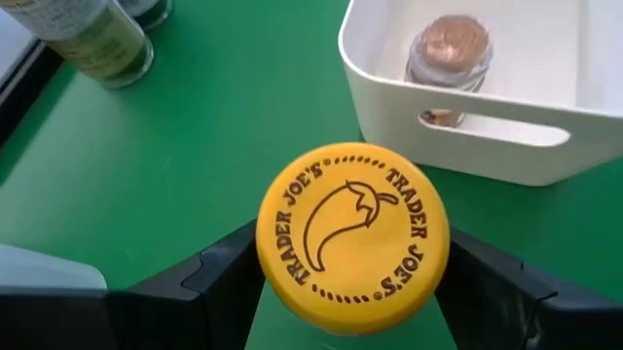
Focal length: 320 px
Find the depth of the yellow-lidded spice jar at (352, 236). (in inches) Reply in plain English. Estimated at 2.9 inches.
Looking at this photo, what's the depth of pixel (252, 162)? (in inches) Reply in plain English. The depth is 8.4 inches.
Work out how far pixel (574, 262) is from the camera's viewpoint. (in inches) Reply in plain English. It's 6.4 inches away.
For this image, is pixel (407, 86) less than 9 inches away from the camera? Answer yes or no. Yes.
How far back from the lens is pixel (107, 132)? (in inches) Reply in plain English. Maybe 9.5 inches.
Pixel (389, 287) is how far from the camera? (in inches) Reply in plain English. It's roughly 2.7 inches from the lens.
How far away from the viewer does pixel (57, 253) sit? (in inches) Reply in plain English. I'd estimate 8.2 inches.
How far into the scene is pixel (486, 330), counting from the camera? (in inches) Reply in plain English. The camera is 2.7 inches from pixel (486, 330).
